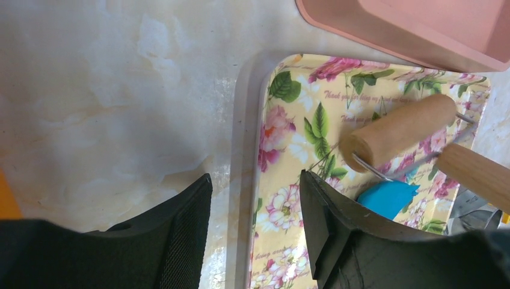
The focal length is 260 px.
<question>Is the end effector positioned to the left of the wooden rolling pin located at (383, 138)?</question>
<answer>Yes.</answer>
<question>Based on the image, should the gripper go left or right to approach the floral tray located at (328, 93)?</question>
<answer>right</answer>
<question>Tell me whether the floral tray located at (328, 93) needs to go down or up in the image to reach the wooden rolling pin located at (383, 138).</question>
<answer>down</answer>
